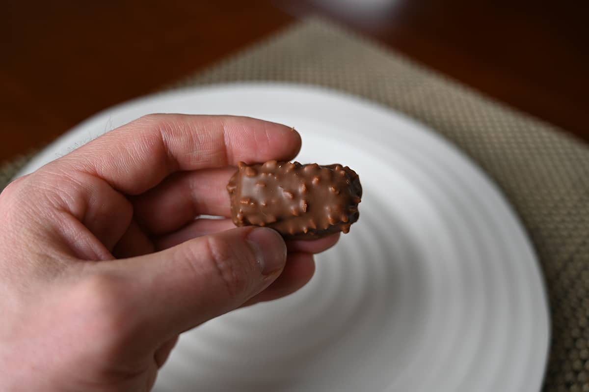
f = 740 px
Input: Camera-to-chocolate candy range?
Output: 9.3 inches
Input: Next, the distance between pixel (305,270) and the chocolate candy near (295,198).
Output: 1.7 inches
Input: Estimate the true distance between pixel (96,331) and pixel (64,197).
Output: 2.1 inches
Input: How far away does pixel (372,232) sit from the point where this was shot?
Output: 11.8 inches
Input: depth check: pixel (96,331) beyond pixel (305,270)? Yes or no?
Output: No
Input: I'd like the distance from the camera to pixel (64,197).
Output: 9.2 inches
